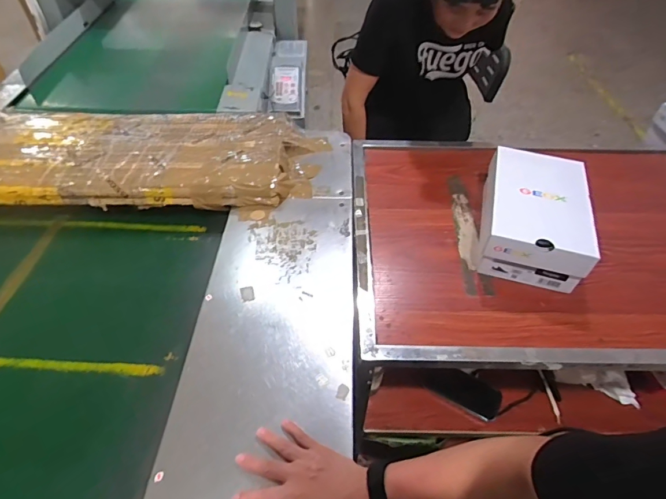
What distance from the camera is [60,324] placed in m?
0.758

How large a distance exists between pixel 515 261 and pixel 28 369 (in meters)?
0.848

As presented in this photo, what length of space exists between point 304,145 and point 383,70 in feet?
1.063

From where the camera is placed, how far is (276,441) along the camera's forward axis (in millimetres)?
567

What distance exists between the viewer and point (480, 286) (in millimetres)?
732

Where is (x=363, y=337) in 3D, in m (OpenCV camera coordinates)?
(0.050, 0.142, 0.660)

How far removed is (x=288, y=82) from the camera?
140.4 centimetres

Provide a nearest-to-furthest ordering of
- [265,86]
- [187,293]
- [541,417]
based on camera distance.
1. [187,293]
2. [541,417]
3. [265,86]

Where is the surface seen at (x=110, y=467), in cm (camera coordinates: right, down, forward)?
(-31.4, 30.9, 57.9)

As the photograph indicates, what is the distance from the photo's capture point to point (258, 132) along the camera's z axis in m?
1.037

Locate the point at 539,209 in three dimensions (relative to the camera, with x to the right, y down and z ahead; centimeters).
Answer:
(37.6, -7.2, 74.5)

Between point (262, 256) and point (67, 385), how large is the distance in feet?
1.278

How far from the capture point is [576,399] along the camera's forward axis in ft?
3.043

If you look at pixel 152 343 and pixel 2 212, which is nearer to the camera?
pixel 152 343

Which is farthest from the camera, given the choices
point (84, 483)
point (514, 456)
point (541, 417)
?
point (541, 417)

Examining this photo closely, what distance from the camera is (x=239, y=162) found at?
3.119 ft

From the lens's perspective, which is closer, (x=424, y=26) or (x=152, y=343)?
(x=152, y=343)

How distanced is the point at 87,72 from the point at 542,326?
1.500 meters

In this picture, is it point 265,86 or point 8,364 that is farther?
point 265,86

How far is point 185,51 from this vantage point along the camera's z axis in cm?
158.3

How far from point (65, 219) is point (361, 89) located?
0.818 m

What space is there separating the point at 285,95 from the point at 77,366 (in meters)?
1.021

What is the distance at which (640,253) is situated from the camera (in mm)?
800
